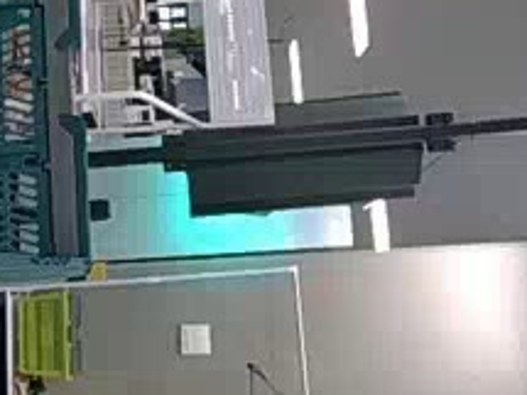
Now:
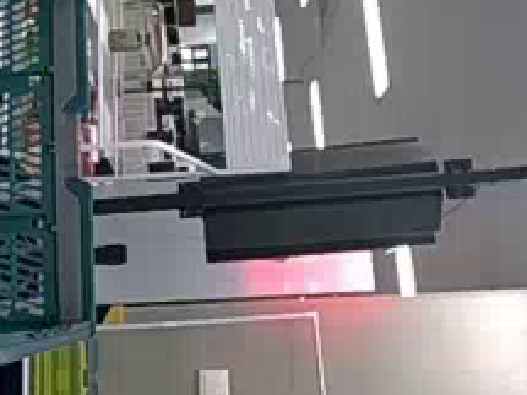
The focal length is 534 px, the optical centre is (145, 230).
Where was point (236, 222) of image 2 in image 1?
[220, 175]
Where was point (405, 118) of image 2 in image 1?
[384, 76]
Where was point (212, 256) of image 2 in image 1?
[195, 210]
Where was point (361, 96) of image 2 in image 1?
[340, 56]
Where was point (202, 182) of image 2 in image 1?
[185, 136]
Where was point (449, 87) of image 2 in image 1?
[429, 44]
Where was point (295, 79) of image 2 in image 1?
[274, 39]
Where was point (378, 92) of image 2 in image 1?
[358, 52]
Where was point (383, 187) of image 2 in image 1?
[366, 140]
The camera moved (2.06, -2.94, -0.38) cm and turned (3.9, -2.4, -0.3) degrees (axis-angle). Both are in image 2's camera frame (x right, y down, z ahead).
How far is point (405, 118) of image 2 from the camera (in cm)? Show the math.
Match in image 1: (384, 76)
Lens distortion: small
Without the rotation = (384, 76) rotated by (-3.9, 2.4, 0.3) degrees = (408, 113)
Disparity in y = 113 - 118 = -5 px, too small to triangulate
Depth ≈ 393.1 cm
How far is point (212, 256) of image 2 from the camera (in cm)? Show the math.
Match in image 1: (195, 210)
Lens distortion: small
Without the rotation = (195, 210) rotated by (-3.9, 2.4, 0.3) degrees = (218, 247)
Disparity in y = 247 - 256 = -9 px, too small to triangulate
Depth ≈ 169.1 cm
